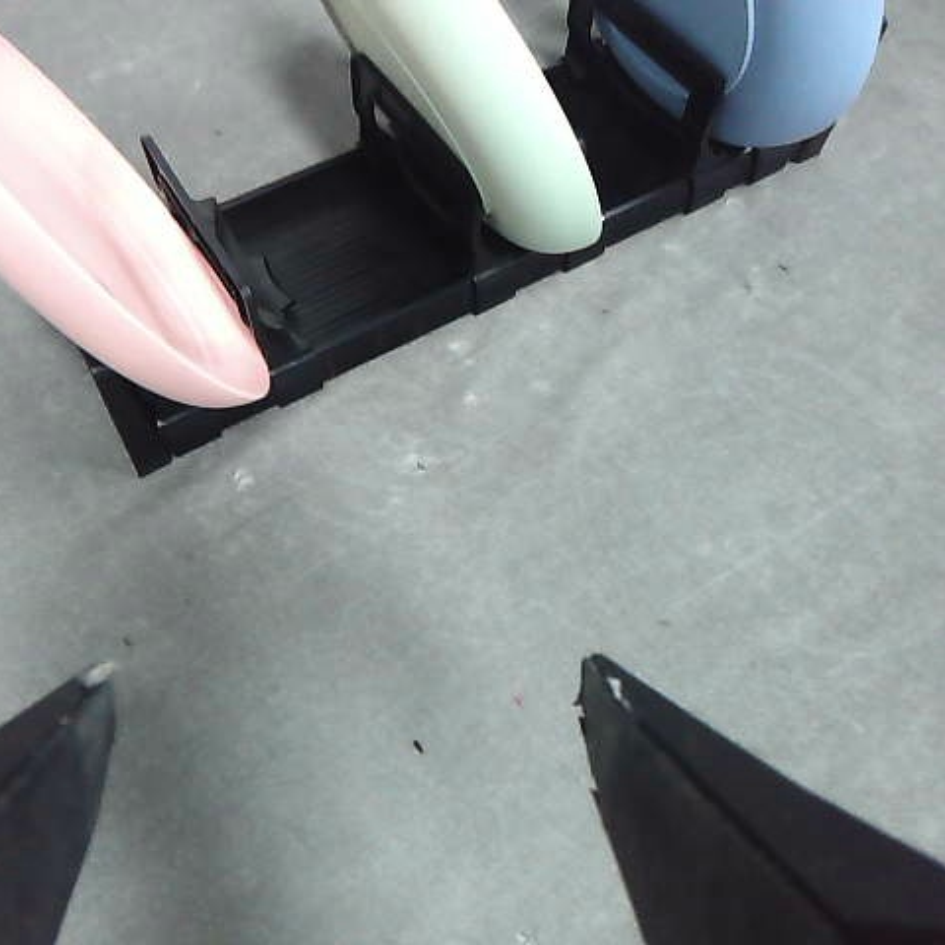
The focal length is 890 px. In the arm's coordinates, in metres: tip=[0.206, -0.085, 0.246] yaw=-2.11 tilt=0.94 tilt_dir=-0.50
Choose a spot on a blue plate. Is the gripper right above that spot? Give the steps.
Blue plate: pixel (778, 67)
Spot straight below the gripper: (397, 914)
Offset right in the picture ≈ 0.179 m
Offset up in the picture ≈ 0.314 m
Picture right, in the arm's axes = (cos(yaw), sin(yaw)) = (cos(-2.11), sin(-2.11)) = (-0.513, -0.858)
Picture up, in the arm's axes = (-sin(yaw), cos(yaw)) = (0.858, -0.513)
Move = offset right × picture right + offset up × picture up = 0.179 × (-0.513, -0.858) + 0.314 × (0.858, -0.513) = (0.178, -0.315) m
Goal = tip + move = (0.206, -0.085) + (0.178, -0.315) = (0.384, -0.400) m
Distance to move = √(0.178² + (-0.315)²) = 0.362 m
Lined up (within 0.02 m)? 0.362 ≥ 0.02, so no
